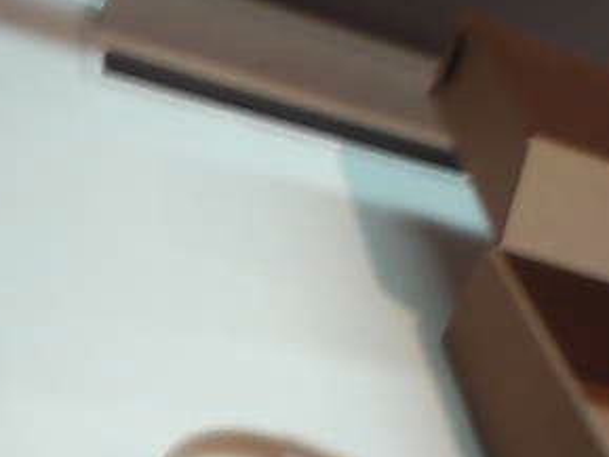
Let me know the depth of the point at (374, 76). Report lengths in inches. Estimated at 31.3 in.
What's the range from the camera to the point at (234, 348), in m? The point at (234, 348) sits about 0.432 m away.
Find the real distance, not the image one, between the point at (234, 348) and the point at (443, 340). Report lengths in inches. Straight line: 5.2 in.
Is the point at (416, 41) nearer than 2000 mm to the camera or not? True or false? True.
